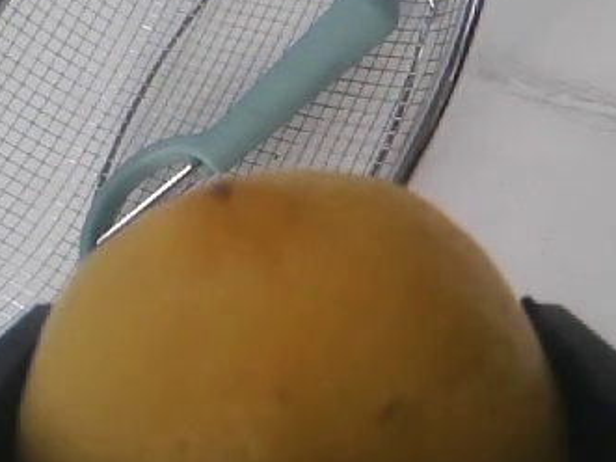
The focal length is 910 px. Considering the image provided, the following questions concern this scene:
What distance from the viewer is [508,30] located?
344 millimetres

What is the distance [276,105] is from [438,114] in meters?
0.097

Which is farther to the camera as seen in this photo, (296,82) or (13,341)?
(296,82)

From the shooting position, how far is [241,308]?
3.48 inches

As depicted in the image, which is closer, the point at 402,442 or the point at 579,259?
the point at 402,442

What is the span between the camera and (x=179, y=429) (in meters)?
0.085

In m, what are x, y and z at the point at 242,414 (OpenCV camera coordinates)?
(-0.006, 0.016, 0.084)

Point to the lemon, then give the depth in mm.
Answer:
(289, 392), 85 mm

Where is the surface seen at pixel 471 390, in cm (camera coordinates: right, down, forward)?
(1.6, 1.5, 9.0)

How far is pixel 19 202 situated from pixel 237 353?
1.061 ft

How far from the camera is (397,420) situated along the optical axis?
86 mm

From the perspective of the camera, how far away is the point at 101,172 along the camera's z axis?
39.5cm

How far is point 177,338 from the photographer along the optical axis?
8.8 cm

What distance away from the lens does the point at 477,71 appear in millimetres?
343

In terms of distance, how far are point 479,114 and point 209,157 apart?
0.347 ft

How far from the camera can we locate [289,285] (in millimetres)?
89

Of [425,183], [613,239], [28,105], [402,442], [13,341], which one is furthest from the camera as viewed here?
[28,105]

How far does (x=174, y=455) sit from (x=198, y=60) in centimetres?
33.1
